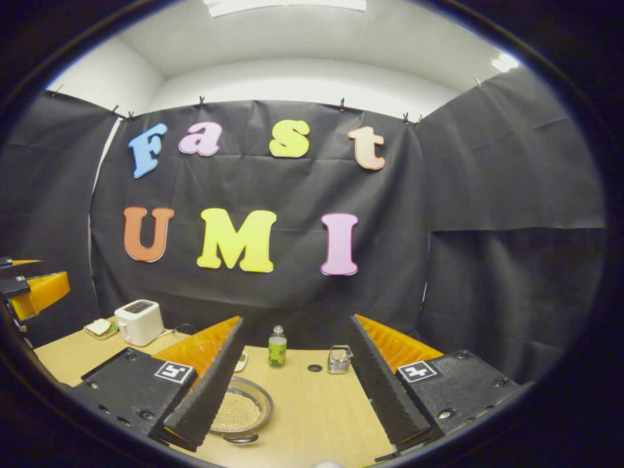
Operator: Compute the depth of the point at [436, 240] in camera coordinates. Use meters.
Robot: 0.92 meters
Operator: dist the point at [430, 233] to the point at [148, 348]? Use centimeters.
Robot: 145 centimeters
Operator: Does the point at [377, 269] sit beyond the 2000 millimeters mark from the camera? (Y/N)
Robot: N
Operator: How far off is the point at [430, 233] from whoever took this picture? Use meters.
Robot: 0.98 meters
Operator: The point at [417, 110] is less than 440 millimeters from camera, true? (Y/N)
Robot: N
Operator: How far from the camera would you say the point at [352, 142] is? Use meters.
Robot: 1.00 meters
